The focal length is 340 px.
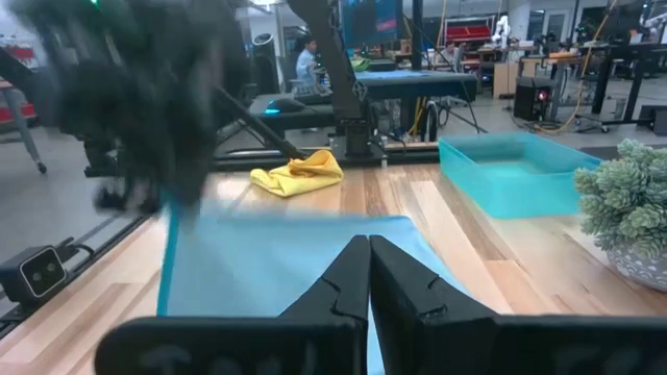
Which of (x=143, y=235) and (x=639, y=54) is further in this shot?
(x=639, y=54)

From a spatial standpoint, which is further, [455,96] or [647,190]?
[455,96]

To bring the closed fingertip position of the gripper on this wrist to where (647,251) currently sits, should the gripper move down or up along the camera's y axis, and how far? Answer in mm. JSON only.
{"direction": "down", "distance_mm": 37}

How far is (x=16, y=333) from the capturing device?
329 mm

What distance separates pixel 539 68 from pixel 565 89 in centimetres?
54.1

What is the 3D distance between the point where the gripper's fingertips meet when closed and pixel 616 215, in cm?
33.7

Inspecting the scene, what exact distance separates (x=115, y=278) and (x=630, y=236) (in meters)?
0.552

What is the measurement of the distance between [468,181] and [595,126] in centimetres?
497.9

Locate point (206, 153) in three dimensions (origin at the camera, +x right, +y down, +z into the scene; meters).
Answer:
(-0.090, -0.025, 0.235)

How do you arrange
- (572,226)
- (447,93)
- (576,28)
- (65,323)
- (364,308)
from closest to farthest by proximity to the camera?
(364,308)
(65,323)
(572,226)
(447,93)
(576,28)

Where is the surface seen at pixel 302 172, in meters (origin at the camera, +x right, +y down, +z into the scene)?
(-0.063, -0.034, 0.653)

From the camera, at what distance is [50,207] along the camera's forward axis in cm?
251.2

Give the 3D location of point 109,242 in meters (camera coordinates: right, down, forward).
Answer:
(-0.325, 0.075, 0.482)

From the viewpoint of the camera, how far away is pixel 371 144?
76.2 centimetres

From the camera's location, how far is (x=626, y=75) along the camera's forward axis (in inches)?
171.32

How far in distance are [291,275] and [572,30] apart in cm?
506.4

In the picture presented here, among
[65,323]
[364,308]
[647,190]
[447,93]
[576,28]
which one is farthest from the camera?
[576,28]

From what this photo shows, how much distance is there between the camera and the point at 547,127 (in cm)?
441.9

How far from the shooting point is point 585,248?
0.408m

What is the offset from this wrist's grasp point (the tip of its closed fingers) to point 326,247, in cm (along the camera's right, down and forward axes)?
(-2.2, 5.6, 33.0)

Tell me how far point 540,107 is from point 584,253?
4934 millimetres

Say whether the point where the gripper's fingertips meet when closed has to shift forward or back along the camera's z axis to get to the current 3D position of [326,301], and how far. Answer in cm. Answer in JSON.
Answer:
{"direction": "back", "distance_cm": 4.6}

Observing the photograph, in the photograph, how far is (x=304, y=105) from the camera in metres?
1.143

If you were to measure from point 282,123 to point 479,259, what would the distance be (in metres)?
0.836

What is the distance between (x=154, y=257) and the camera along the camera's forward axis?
44.1 cm

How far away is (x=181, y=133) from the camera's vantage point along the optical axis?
0.736 feet

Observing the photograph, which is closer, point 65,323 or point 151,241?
point 65,323
